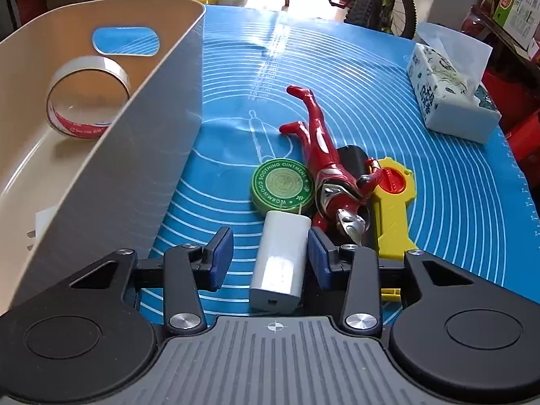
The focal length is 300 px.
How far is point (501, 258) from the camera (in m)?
0.205
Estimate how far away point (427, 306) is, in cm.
5.8
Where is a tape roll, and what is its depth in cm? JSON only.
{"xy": [87, 97], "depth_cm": 27.6}
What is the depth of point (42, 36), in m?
0.210
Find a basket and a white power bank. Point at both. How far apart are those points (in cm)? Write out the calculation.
Basket: pixel (149, 141), depth ≈ 14.8 cm
White power bank: pixel (281, 259), depth ≈ 15.4 cm
Gap in the image plane ≈ 9.4 cm
Depth gap = 15.4 - 14.8 = 0.6 cm
Total distance = √(gap in the image plane² + depth gap²) = √(9.4² + 0.6²) = 9.4 cm
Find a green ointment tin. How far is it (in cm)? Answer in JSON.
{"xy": [283, 187], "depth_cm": 21.7}
